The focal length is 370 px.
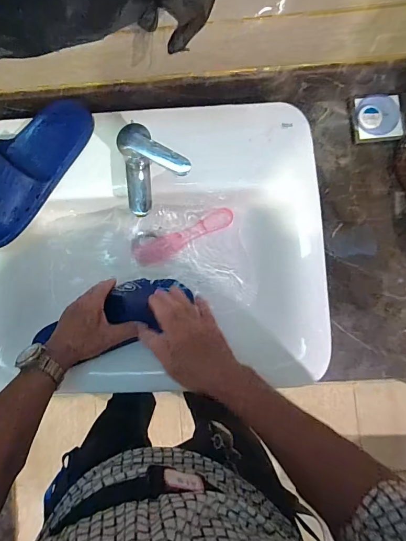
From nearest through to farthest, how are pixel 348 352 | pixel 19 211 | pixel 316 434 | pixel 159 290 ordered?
1. pixel 316 434
2. pixel 19 211
3. pixel 159 290
4. pixel 348 352

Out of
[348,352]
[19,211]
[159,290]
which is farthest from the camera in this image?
[348,352]

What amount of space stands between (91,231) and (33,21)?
0.35 m

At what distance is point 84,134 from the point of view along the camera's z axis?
1.827ft

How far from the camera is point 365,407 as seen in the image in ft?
4.80

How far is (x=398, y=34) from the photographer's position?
0.57 m

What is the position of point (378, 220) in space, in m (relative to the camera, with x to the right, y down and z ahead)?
(0.310, -0.094, 0.728)

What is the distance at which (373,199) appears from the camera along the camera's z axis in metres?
0.73

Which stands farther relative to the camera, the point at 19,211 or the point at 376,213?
the point at 376,213

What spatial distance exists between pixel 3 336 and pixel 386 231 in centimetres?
68.8

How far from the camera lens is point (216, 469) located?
43.9 centimetres

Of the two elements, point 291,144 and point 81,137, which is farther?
point 291,144

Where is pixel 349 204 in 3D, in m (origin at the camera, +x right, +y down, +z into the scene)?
(0.260, -0.124, 0.722)

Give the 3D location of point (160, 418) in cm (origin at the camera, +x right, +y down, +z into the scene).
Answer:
(-16.6, 53.7, 138.5)

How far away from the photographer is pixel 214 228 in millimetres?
682

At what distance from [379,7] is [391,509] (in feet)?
1.84

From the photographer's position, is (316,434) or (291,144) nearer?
(316,434)

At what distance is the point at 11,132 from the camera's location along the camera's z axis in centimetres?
56.4

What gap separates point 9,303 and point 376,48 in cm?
69.8

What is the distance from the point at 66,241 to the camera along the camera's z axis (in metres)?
0.62

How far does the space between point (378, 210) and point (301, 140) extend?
0.22 meters

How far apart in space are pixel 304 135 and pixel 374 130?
0.584ft

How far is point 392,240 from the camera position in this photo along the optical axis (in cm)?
73.3
